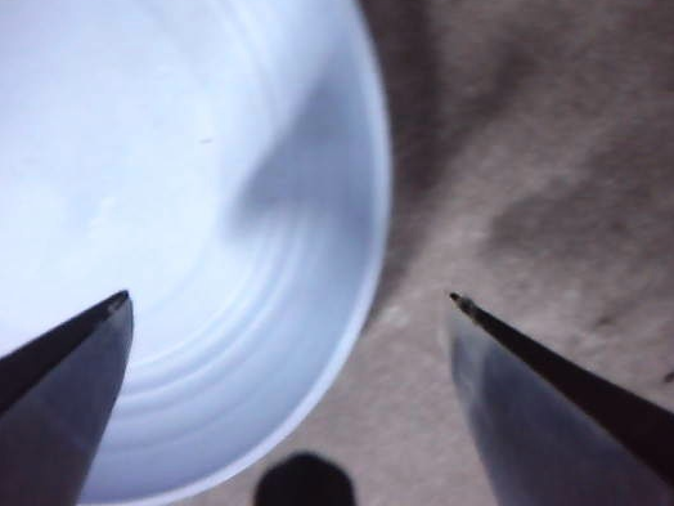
Prompt: Before grasping the pale blue plate @ (68, 147), should you move the gripper right?
Response: Nope

Prompt: on the wrist cam picture how far up or down is the pale blue plate @ (68, 147) from where the fingers aim
Measure in centimetres.
Response: A correction of 2.7 cm up.

Prompt: If the gripper moves 7 cm in the direction it points, is it still short of the pale blue plate @ (68, 147), or not?
Response: Nope

